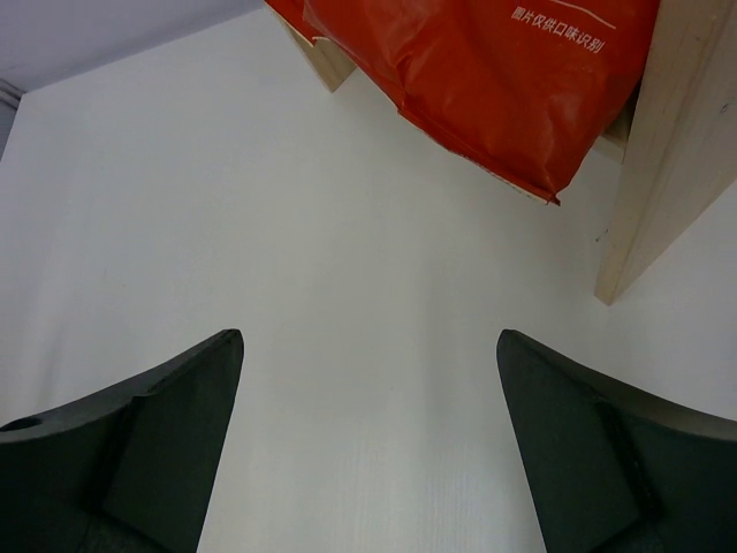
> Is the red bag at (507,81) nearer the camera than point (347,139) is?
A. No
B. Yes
B
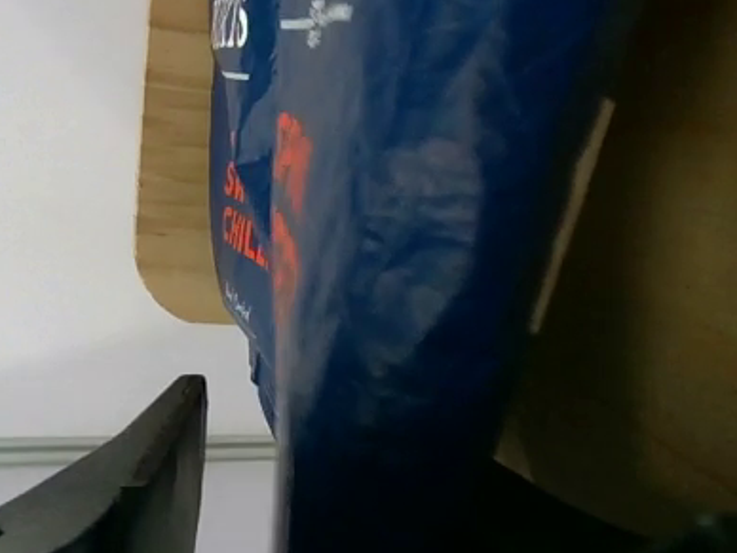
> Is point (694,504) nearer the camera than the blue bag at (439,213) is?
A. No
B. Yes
A
